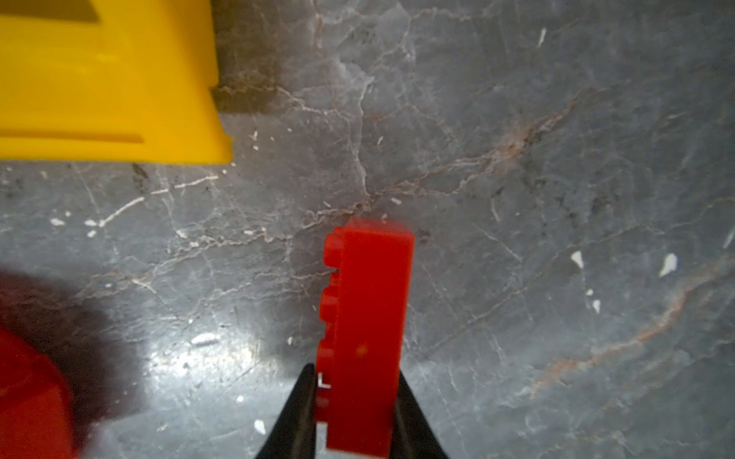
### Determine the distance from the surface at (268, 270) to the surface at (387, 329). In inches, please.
2in

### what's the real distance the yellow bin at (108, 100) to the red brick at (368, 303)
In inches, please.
3in

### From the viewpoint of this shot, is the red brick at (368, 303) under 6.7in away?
Yes

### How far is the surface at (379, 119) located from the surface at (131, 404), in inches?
6in

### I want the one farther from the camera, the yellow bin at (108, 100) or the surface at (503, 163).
The surface at (503, 163)

